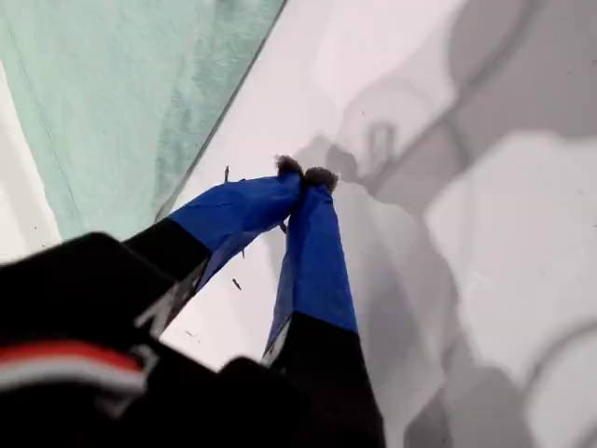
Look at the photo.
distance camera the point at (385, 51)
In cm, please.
17 centimeters
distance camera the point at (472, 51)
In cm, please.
15 centimeters
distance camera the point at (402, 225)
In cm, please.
18 centimeters
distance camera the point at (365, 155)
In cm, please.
19 centimeters
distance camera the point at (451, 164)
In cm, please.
17 centimeters
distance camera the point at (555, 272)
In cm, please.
15 centimeters
